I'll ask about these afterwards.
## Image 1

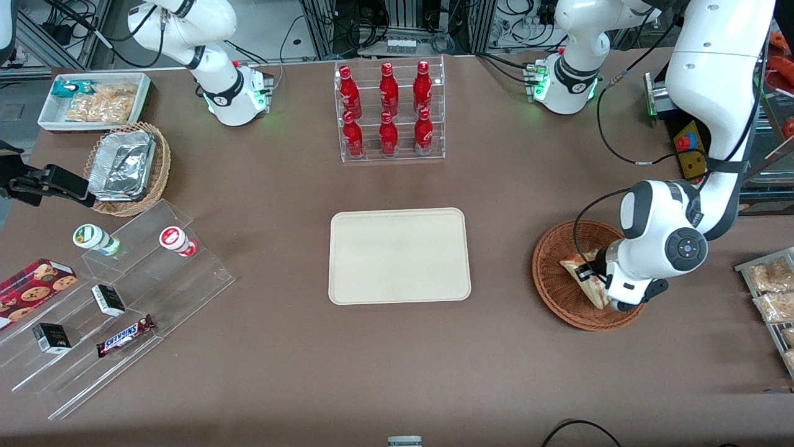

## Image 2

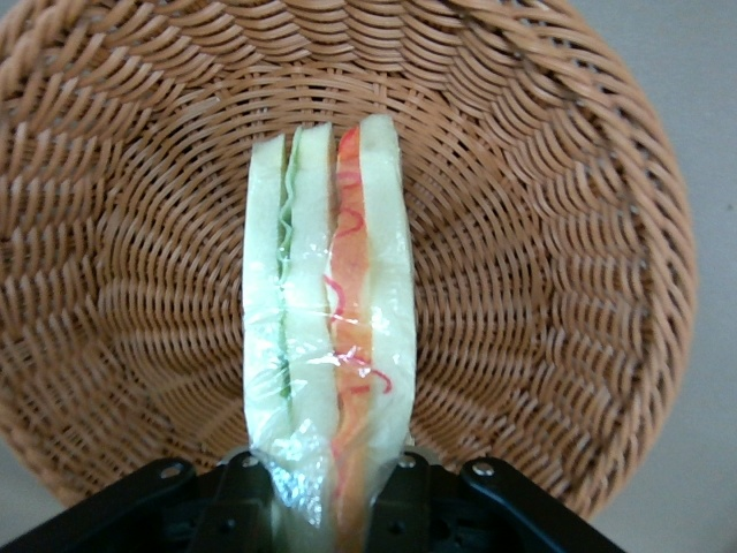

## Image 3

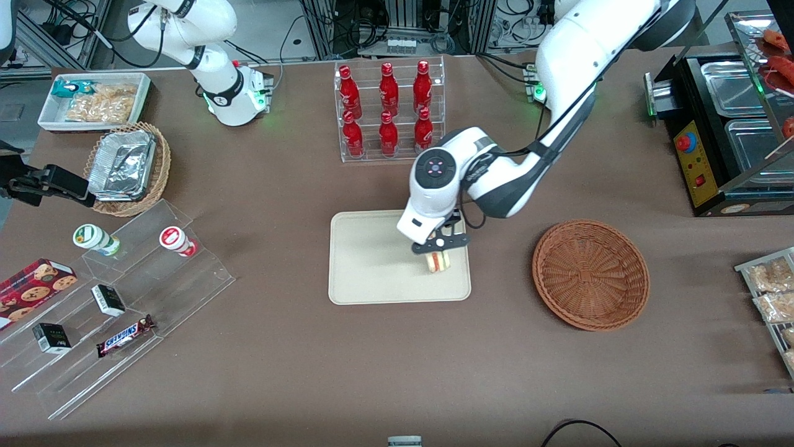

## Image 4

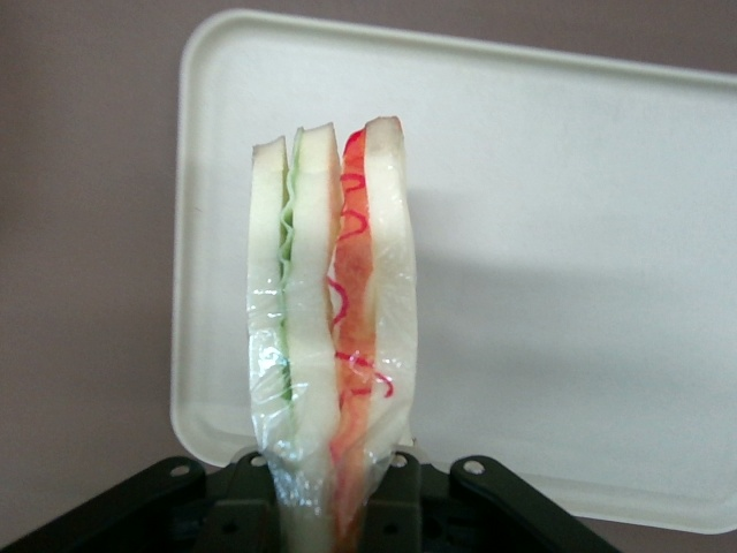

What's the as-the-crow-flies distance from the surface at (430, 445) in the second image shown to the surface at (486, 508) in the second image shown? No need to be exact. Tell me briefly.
roughly 5 inches

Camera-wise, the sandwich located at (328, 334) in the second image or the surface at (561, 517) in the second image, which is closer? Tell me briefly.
The surface at (561, 517) in the second image, it seems.

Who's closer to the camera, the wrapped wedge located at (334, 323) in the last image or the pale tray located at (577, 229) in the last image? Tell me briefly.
I'd say the wrapped wedge.

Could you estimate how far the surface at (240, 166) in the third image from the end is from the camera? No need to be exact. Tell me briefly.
That's 8 inches.

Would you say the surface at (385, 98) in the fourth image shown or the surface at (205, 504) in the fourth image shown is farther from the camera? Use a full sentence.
The more distant is the surface at (385, 98) in the fourth image shown.

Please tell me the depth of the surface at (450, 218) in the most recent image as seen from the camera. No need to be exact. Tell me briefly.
10 inches or so.

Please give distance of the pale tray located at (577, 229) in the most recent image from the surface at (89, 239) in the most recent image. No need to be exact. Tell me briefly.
It comes to 11 inches.

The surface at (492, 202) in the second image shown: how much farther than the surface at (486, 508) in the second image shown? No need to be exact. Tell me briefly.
Estimated 4 inches.

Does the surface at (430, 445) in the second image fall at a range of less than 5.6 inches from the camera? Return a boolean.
False

